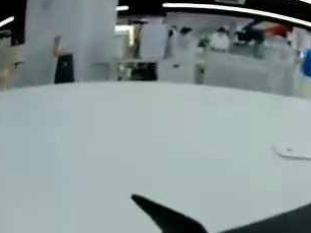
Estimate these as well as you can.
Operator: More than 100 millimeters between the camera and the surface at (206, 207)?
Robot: yes
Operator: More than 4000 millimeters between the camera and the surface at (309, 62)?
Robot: no
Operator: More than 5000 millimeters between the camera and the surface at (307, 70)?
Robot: no
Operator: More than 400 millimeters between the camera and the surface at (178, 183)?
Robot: no
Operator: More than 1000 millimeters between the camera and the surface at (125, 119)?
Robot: no
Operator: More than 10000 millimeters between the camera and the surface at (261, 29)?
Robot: no
